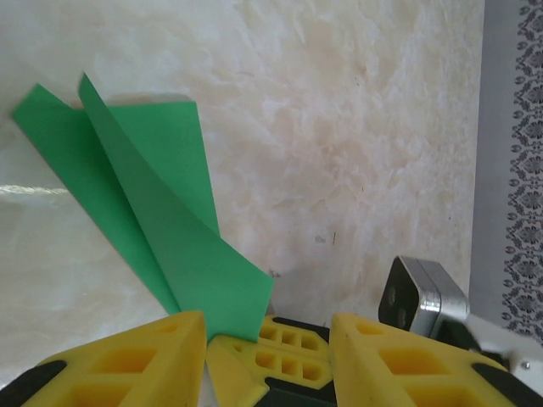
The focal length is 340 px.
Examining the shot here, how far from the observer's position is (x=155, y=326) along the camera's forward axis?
7.9 centimetres

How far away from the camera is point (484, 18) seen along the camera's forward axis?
0.568 m

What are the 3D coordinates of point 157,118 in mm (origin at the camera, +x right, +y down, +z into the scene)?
(-52, -42, 158)

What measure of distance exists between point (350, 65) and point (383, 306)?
0.642 ft

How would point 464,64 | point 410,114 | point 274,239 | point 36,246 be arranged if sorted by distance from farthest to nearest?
point 464,64, point 410,114, point 274,239, point 36,246

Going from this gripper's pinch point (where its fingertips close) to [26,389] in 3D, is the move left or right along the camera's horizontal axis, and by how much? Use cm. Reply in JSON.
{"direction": "left", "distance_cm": 4.1}

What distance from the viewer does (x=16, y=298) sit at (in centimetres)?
12.3

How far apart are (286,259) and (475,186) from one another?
499 millimetres

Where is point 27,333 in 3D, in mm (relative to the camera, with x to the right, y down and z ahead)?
(-91, 48, 126)

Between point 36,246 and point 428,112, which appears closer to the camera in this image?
point 36,246

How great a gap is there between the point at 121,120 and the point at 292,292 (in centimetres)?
15.6

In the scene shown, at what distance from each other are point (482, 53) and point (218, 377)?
668mm

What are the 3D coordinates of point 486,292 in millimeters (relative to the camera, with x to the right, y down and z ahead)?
(395, 155, 591)

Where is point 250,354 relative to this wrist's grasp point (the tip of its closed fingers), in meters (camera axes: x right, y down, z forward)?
(-0.008, 0.034, 0.059)

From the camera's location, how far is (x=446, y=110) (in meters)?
0.442

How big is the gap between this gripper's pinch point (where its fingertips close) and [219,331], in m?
0.077

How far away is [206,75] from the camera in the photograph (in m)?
0.177

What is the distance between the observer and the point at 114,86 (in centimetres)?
14.3

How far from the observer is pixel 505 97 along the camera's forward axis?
570mm

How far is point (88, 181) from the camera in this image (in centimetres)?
13.7

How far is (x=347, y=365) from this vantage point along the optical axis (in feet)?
0.252

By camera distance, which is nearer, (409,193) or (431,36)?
(409,193)

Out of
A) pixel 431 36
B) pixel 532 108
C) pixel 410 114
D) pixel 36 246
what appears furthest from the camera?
pixel 532 108

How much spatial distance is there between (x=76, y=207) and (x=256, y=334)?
3.86 inches

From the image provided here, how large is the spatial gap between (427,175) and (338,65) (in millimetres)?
211

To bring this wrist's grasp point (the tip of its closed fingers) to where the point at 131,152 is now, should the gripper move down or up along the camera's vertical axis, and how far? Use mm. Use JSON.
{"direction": "up", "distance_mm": 57}

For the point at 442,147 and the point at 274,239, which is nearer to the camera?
the point at 274,239
